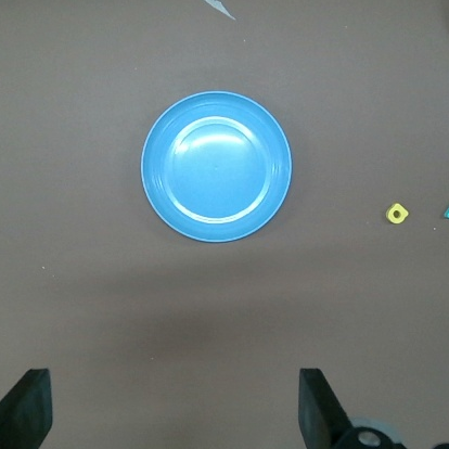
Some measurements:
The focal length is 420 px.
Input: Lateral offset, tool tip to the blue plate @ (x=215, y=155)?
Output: Right: 2.6 cm
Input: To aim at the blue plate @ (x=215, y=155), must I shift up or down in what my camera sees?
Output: Up
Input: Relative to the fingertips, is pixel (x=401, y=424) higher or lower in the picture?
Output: Lower
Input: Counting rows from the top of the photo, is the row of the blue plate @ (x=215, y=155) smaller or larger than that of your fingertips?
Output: Smaller
